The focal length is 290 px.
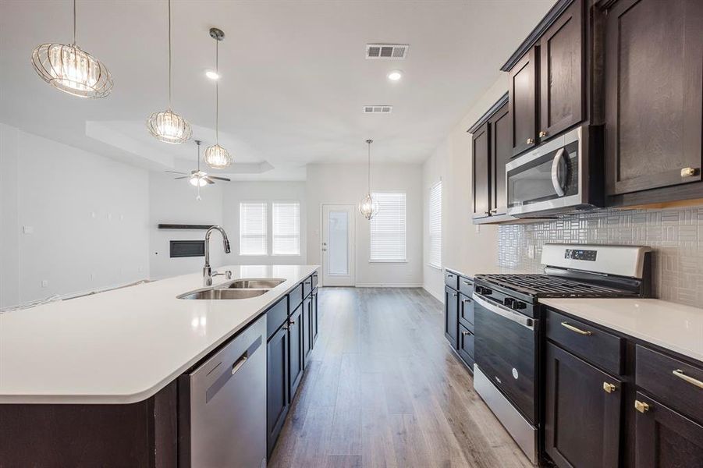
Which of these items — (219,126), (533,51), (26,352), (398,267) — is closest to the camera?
(26,352)

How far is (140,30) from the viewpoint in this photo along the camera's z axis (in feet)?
7.96

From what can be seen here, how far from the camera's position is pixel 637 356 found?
1.04 meters

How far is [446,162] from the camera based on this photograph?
5.12m

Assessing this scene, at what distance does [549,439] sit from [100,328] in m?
2.14

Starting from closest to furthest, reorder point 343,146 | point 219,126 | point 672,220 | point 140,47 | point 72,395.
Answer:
1. point 72,395
2. point 672,220
3. point 140,47
4. point 219,126
5. point 343,146

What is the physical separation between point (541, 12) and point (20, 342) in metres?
3.47

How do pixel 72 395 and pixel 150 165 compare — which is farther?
pixel 150 165

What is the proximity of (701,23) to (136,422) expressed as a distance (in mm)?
2209

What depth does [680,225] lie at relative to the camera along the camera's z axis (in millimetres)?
1401

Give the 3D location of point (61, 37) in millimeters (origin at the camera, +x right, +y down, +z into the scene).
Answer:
(-2519, -1703, 2533)

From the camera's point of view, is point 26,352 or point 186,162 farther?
point 186,162

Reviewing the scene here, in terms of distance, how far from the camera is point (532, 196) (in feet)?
6.37

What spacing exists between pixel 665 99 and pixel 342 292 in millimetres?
5833

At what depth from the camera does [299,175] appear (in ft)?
26.9

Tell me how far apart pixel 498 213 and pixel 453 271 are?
76 centimetres

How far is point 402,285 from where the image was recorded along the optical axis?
7.04 meters

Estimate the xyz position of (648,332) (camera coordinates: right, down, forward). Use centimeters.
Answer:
(103, 34, 101)

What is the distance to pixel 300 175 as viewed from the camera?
8117 mm

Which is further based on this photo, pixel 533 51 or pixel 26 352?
pixel 533 51

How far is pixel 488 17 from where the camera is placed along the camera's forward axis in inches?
90.0

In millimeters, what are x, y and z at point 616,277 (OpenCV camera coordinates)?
(1471, 241, 1623)

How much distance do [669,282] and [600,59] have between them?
116 cm
